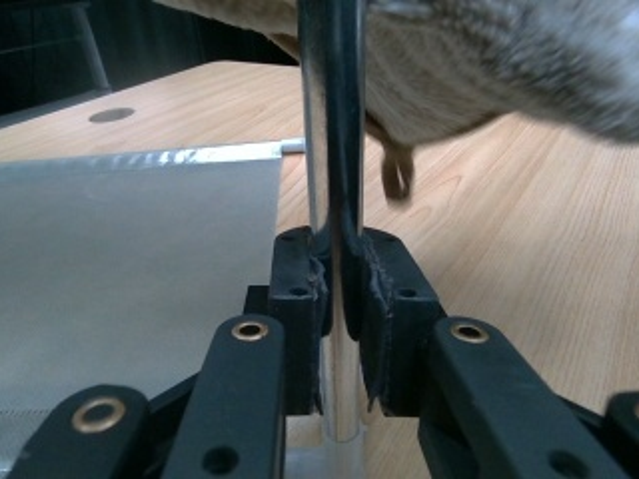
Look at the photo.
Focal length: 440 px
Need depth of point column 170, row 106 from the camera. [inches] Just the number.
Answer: 19.1
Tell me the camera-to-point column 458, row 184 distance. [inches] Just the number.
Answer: 11.6
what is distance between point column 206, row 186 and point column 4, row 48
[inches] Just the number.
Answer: 65.6
